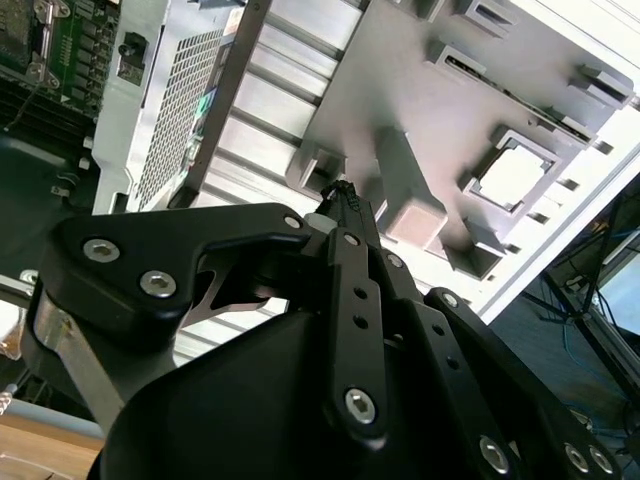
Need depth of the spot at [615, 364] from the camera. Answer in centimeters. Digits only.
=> 93.7
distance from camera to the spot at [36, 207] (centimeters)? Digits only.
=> 28.5
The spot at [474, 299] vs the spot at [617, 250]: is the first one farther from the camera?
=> no
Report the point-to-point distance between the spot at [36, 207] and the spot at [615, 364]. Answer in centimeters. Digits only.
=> 117.1
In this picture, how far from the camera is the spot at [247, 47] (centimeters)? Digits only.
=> 29.6
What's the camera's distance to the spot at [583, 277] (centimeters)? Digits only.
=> 135.0
